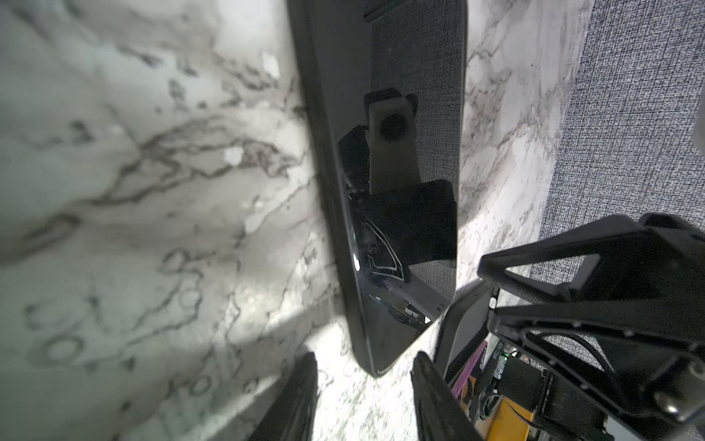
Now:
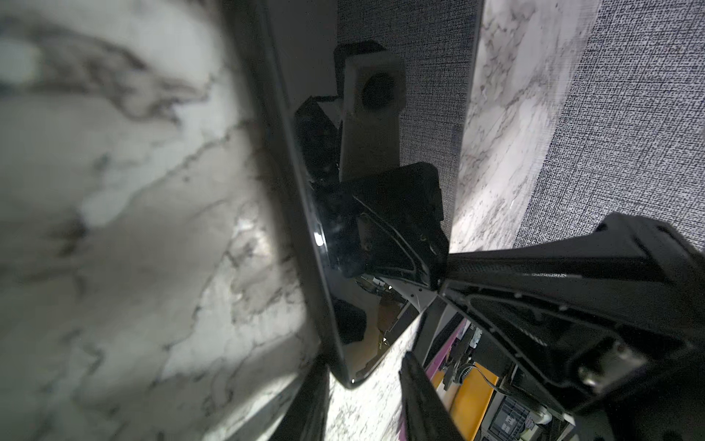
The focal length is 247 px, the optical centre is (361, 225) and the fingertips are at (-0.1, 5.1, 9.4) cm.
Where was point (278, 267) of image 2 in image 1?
[330, 268]
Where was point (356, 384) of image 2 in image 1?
[380, 375]
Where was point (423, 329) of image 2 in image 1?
[440, 347]
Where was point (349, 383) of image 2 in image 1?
[375, 372]
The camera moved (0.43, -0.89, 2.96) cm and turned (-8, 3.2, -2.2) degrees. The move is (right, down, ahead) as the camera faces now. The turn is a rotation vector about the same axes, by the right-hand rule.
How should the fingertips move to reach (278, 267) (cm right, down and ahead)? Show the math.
In image 1: (330, 268)
Lens distortion: small
Without the rotation = (330, 268) rotated by (8, -3.2, 2.2) degrees = (315, 232)
Parallax in x = 315 − 278 = 37 px
Pixels from centre = 315 − 361 = -46 px
Depth = (focal length × move right − pixels from centre × move ahead) / parallax = (247 × 0.43 − (-46) × 2.96) / 37 = (106.21 − (-136.16)) / 37 = 242.37 / 37 = 6.6 cm
Right of the camera = (x − centre x) × depth / focal length = (278 − 361) × 6.6 / 247 = -2.2 cm
Down from the camera = (y − centre y) × depth / focal length = (267 − 225) × 6.6 / 247 = 1.1 cm
Offset = (right, down, depth) − fingertips = (-2.2, 1.1, 6.6) − (-0.1, 5.1, 9.4) = (-2.1, -4.0, -2.8) cm
Between the fingers? no
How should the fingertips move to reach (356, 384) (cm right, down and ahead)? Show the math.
In image 1: (380, 375)
Lens distortion: small
Without the rotation = (380, 375) rotated by (8, -3.2, 2.2) degrees = (361, 331)
Parallax in y = 331 − 384 = -53 px
Pixels from centre = 331 − 225 = 106 px
Depth = (focal length × move down − pixels from centre × move ahead) / parallax = (247 × (-0.89) − 106 × 2.96) / (-53) = (-219.83 − 313.76) / (-53) = -533.59 / (-53) = 10.1 cm
Right of the camera ≈ -0.2 cm
Down from the camera ≈ 6.1 cm
Offset = (right, down, depth) − fingertips = (-0.2, 6.1, 10.1) − (-0.1, 5.1, 9.4) = (-0.1, 1.0, 0.7) cm
Between the fingers? maybe
